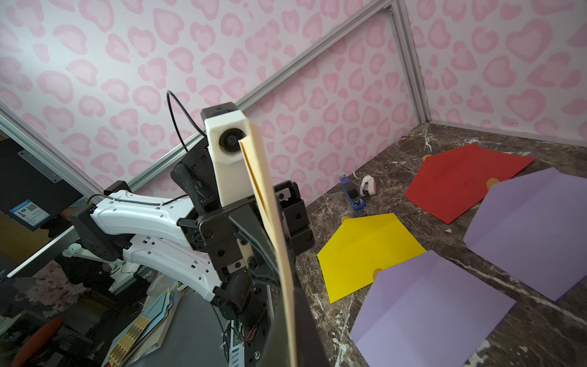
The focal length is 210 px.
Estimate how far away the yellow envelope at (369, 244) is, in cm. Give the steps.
Actual span ≈ 21.9 cm
Endpoints: (322, 272), (403, 225)
Apparent span = √((403 − 322)² + (272 − 225)²) = 94 px
Depth = focal length × actual span / apparent span = 210 × 21.9 / 94 = 48.9 cm
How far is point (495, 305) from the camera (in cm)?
30.3
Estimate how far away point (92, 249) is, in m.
0.370
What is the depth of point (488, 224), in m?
0.377
